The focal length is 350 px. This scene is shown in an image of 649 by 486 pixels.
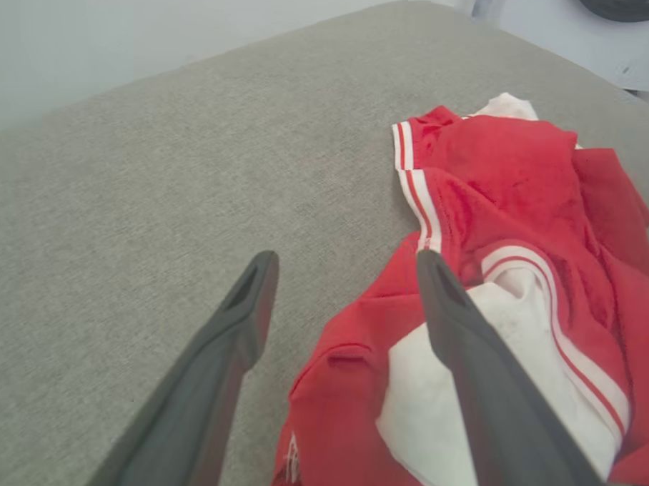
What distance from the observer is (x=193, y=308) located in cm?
20.2

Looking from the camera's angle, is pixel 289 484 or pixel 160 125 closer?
pixel 289 484

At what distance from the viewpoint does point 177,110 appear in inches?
12.43

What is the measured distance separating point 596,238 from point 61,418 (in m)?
0.29

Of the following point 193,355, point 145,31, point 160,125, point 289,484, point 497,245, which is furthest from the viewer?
point 145,31

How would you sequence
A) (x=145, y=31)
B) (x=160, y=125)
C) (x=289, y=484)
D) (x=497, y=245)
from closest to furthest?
(x=289, y=484) < (x=497, y=245) < (x=160, y=125) < (x=145, y=31)

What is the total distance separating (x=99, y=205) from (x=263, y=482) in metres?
0.20

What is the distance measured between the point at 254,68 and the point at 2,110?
1.117 ft

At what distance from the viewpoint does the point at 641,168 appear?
287 millimetres

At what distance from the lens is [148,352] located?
0.19 m

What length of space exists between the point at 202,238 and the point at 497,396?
20.2 centimetres

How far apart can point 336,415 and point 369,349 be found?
3.1 cm

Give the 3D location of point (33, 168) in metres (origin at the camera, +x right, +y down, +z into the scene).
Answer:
(-0.219, -0.057, 0.274)

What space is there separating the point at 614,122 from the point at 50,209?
50.4 centimetres

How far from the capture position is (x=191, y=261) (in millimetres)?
219

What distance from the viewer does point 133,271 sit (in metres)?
0.21

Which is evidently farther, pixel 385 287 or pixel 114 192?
pixel 114 192

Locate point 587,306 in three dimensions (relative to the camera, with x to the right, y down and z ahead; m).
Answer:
(0.132, 0.032, 0.162)

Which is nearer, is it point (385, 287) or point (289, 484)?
point (289, 484)

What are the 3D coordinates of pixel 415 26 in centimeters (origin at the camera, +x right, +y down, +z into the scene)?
(11.9, -28.8, 44.4)

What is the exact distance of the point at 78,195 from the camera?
252 mm

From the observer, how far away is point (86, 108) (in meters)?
0.33

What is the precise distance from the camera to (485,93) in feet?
1.12
